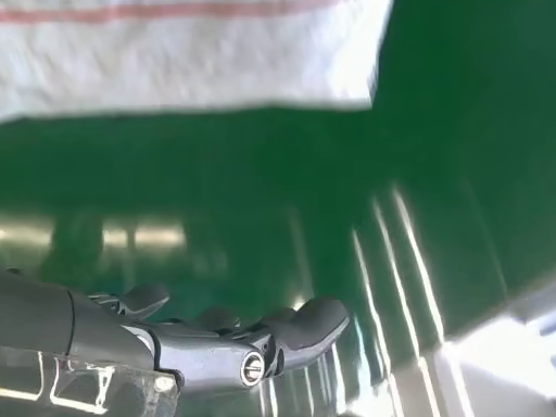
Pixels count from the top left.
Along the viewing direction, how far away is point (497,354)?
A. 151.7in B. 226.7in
A.

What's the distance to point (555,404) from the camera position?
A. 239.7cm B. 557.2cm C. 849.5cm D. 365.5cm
D.

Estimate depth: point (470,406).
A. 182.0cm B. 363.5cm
B.

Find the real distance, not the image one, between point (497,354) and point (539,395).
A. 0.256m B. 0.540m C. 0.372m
C.

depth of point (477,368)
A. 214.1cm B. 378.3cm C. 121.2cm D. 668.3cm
B.

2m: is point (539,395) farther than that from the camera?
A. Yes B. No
A.

